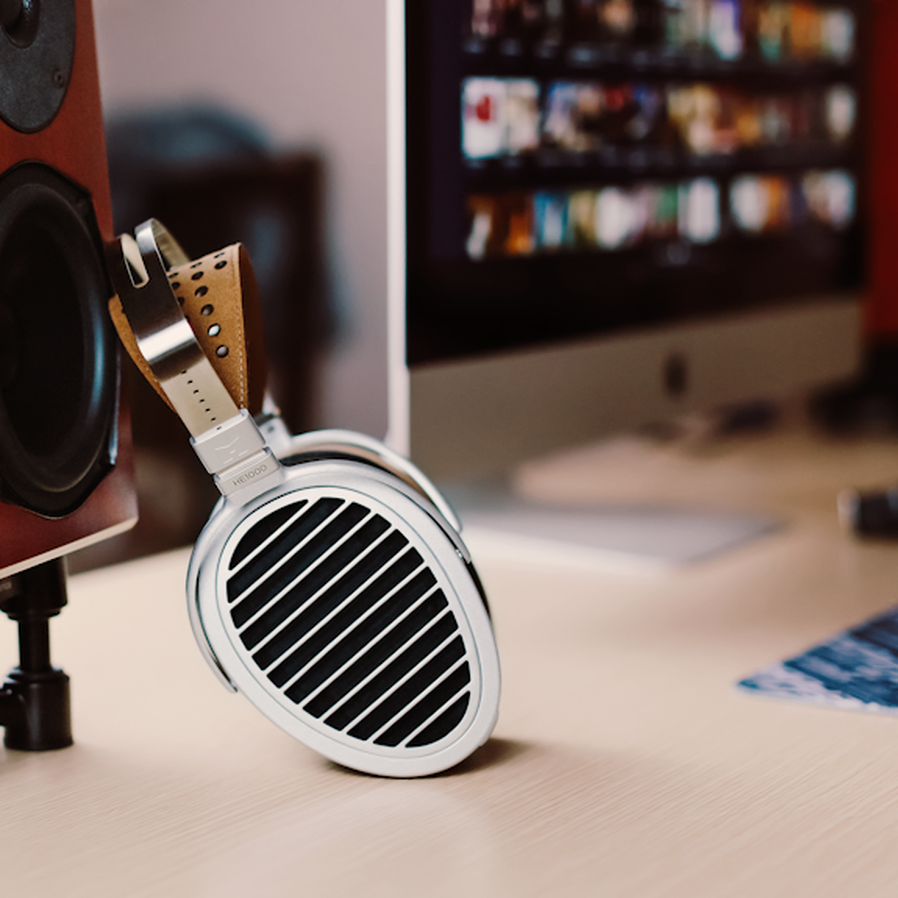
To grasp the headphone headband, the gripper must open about 4.7 centimeters.
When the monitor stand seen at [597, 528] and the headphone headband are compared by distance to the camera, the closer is the headphone headband.
